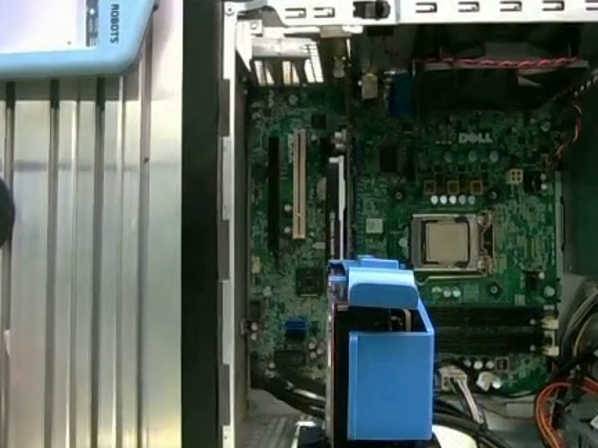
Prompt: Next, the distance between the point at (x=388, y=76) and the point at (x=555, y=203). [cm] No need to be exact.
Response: Best guess: 17 cm.

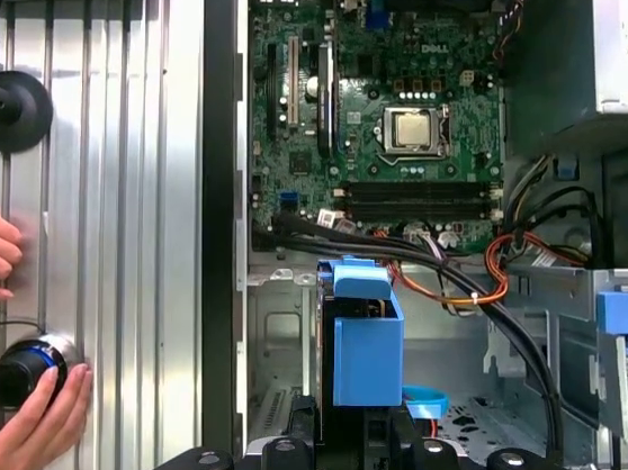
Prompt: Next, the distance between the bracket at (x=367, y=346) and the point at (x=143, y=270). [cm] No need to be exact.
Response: Best guess: 37 cm.

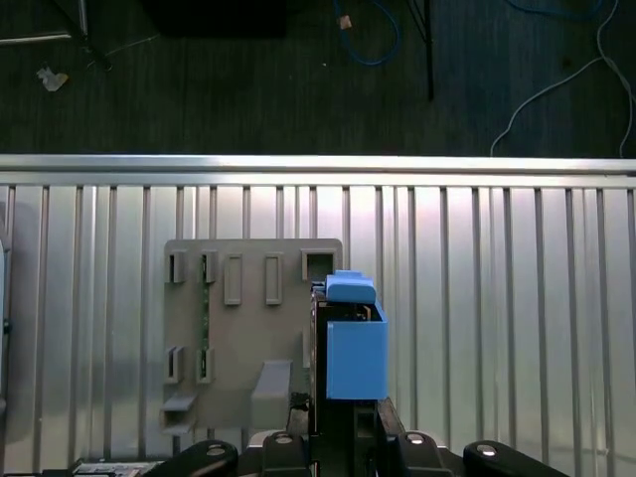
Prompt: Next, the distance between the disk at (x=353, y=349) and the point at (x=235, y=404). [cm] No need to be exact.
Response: Best guess: 37 cm.

